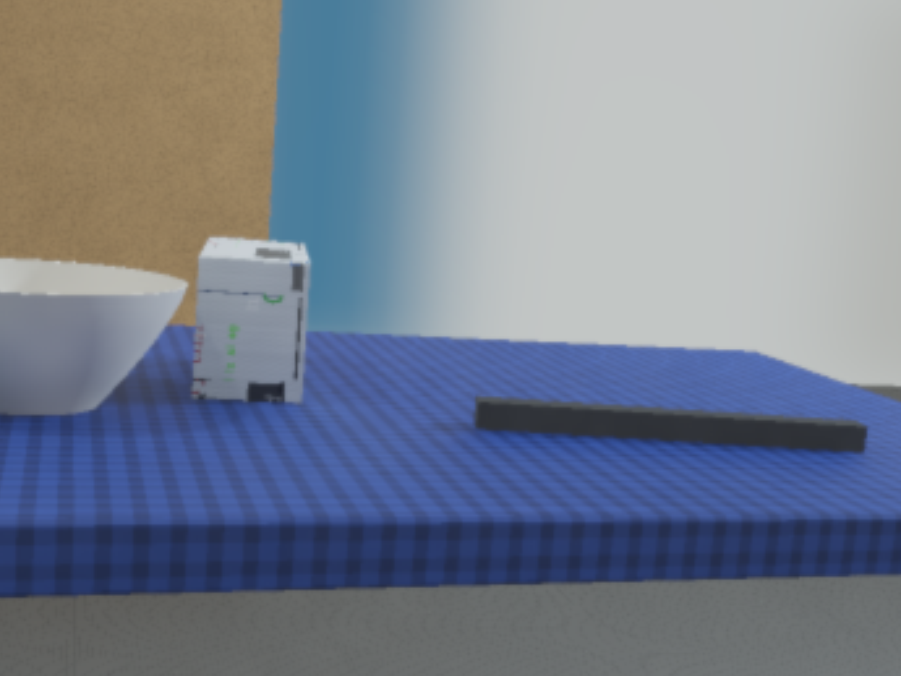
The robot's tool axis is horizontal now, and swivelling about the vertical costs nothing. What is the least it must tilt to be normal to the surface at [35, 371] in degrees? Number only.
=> 36
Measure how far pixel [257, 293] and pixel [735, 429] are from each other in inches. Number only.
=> 10.8
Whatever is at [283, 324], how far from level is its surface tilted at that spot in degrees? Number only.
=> 90
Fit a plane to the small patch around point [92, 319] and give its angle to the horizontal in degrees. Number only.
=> 64
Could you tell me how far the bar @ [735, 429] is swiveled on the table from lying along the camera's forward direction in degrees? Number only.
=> 86
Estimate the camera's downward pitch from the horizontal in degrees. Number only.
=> 8
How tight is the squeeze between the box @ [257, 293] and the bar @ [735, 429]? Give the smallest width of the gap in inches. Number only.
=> 3.8
